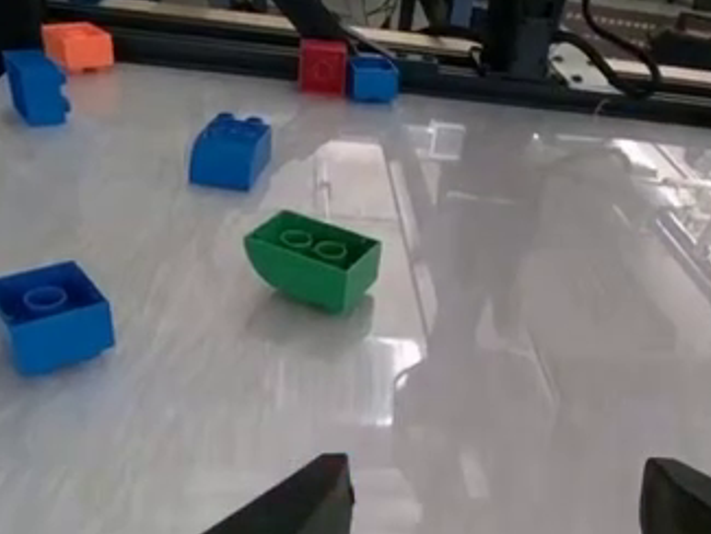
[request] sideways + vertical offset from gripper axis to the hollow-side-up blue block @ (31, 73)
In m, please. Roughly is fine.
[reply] It's 0.22 m to the left and 0.07 m up in the gripper's frame.
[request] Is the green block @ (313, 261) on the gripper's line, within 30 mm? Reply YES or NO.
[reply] NO
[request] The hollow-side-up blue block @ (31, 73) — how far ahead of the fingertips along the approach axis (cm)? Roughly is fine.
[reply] Approx. 32 cm.
